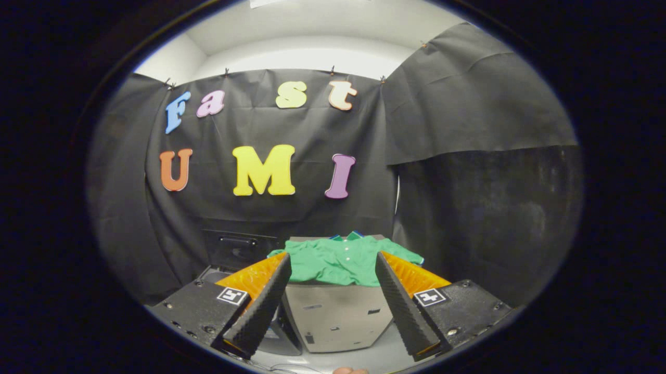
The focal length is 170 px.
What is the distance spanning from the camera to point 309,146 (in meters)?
0.948

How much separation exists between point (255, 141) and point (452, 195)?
107.9 cm

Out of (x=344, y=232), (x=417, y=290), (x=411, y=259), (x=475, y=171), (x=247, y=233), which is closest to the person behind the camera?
(x=417, y=290)

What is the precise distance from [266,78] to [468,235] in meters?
1.571

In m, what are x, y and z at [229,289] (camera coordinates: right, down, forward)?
(-0.063, 0.067, 0.063)

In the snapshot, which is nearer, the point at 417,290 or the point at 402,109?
the point at 417,290

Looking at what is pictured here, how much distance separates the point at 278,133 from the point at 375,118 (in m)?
0.676

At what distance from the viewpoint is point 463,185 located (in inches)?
21.85

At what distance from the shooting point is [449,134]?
0.520m

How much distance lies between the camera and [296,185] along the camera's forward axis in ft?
3.078

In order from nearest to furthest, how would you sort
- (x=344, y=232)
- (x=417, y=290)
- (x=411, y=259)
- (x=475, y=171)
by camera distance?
(x=417, y=290), (x=411, y=259), (x=475, y=171), (x=344, y=232)

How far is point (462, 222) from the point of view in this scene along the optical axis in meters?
0.551

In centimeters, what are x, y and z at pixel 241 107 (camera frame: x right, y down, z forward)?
(-62.0, -60.3, 81.4)

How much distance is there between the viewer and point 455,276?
0.524m

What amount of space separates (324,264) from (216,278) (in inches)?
21.69

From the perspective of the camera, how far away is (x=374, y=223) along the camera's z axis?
1058 mm

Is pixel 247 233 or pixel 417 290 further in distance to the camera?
pixel 247 233

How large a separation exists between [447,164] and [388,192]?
48.4 centimetres

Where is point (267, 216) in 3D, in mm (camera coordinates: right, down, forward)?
(-404, 185, 897)

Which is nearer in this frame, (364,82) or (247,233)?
(247,233)

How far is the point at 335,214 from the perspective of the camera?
100.9 centimetres

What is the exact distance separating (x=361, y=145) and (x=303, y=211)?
23.60 inches

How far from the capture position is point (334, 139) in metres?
0.997
